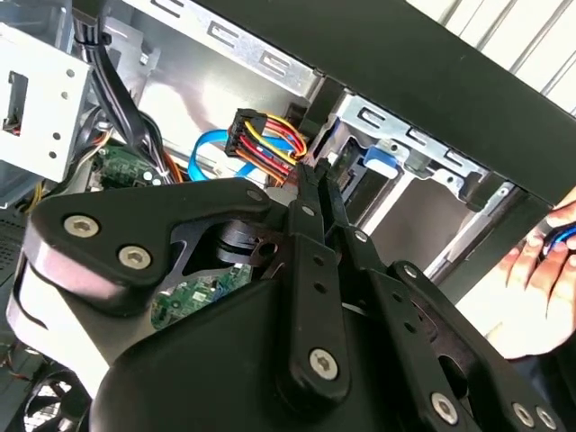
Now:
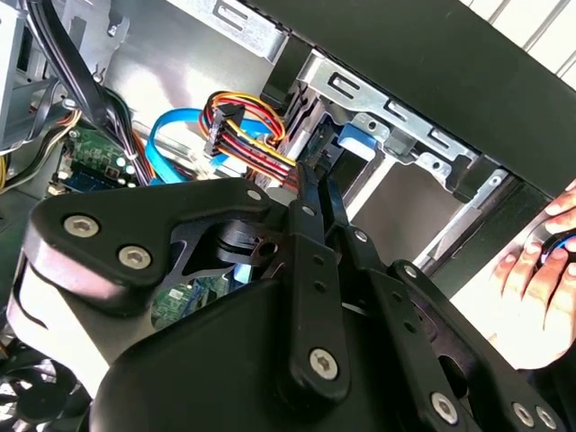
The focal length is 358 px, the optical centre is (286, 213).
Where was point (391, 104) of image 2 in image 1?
[412, 132]
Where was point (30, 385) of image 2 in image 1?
[69, 387]
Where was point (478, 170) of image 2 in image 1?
[488, 183]
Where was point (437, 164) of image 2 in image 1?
[451, 178]
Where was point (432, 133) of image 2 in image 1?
[447, 154]
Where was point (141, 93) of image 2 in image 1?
[164, 110]
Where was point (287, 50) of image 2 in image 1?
[323, 90]
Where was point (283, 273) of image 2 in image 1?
on the gripper
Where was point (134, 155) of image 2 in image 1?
[166, 171]
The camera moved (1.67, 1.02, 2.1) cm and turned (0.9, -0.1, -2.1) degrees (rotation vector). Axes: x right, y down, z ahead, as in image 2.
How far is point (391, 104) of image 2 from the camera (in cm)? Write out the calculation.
Match in image 1: (412, 132)
Lens distortion: small
Without the rotation = (412, 132) rotated by (-0.9, 0.1, 2.1) degrees = (415, 143)
Disparity in y = 143 - 104 = 39 px
Pixels from centre = 143 - 213 = -70 px
Depth = (focal length · move down - pixels from centre · move ahead) / disparity = (358 · 1.02 - (-70) · 2.1) / 39 = (365.16 - (-147)) / 39 = 512.16 / 39 = 13.1 cm
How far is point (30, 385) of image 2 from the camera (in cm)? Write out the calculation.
Match in image 1: (69, 387)
Lens distortion: small
Without the rotation = (69, 387) rotated by (-0.9, 0.1, 2.1) degrees = (62, 386)
Disparity in x = 62 - 30 = 32 px
Pixels from centre = 62 - 286 = -224 px
Depth = (focal length · move right - pixels from centre · move ahead) / disparity = (358 · 1.67 - (-224) · 2.1) / 32 = (597.86 - (-470.4)) / 32 = 1068.26 / 32 = 33.4 cm
